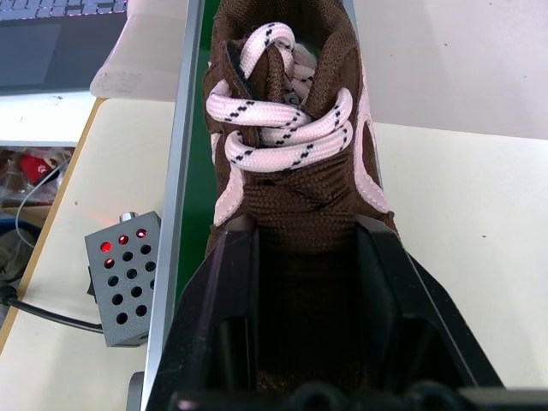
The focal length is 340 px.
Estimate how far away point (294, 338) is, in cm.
8.9
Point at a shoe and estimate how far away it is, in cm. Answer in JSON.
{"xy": [288, 116], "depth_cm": 8.3}
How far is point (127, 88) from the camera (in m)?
0.235
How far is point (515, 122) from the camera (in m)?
0.236
